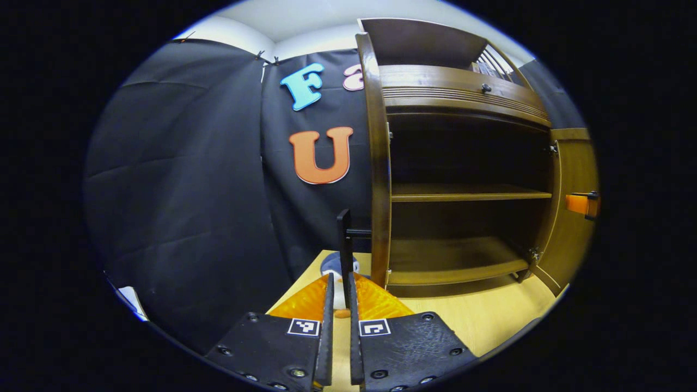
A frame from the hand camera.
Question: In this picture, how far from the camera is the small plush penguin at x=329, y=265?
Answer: Looks like 36.3cm.

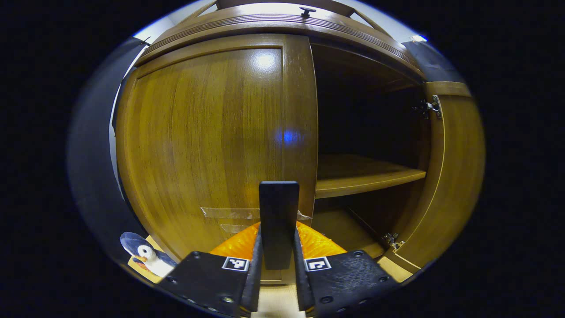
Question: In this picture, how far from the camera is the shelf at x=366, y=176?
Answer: Looks like 16.5cm.

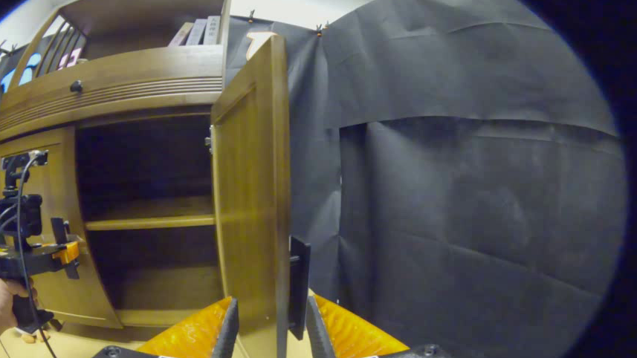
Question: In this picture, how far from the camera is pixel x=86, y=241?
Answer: Looks like 26.8cm.

